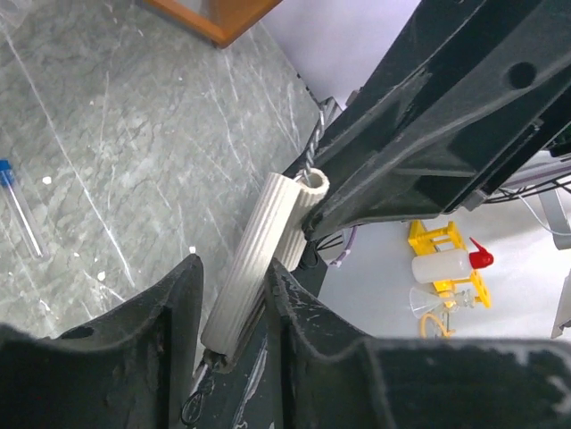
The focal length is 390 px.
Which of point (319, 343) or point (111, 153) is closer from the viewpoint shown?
point (319, 343)

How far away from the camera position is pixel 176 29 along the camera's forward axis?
48.7 centimetres

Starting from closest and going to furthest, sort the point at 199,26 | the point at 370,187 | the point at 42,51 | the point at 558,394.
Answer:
the point at 558,394, the point at 370,187, the point at 42,51, the point at 199,26

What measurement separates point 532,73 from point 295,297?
3.91 inches

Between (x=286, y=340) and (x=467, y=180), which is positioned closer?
(x=286, y=340)

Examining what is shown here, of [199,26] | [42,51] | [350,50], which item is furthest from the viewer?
[350,50]

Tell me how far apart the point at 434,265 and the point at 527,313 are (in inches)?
13.53

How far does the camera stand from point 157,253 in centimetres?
37.7

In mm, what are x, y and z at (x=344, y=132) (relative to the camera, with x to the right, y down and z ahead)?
(19, -27, 129)

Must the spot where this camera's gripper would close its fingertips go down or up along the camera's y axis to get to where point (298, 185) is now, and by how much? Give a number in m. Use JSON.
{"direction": "up", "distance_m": 0.027}

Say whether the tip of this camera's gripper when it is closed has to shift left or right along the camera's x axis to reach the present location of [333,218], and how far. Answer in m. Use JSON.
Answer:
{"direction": "right", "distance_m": 0.035}

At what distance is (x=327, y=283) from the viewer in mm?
590

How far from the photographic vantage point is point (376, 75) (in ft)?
0.438

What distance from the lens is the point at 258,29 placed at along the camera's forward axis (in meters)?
0.641

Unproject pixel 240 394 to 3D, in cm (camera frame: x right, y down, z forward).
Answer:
(-4.8, 19.1, 40.4)

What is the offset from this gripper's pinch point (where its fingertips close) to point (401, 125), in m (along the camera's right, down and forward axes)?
(0.064, -0.052, 0.002)

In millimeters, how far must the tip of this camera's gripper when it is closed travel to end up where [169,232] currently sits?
267

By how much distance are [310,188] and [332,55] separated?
2.194ft

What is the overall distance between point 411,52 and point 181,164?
0.340 m

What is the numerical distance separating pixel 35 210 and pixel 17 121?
0.079 m

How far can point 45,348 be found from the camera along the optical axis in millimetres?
38

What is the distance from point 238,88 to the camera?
0.557 metres

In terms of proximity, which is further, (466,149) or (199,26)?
(199,26)

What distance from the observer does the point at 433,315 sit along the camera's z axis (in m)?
0.854

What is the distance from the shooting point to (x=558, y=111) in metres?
0.154

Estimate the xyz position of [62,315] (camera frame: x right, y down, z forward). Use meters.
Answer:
(-0.180, 0.082, 0.292)

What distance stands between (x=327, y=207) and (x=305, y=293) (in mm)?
29
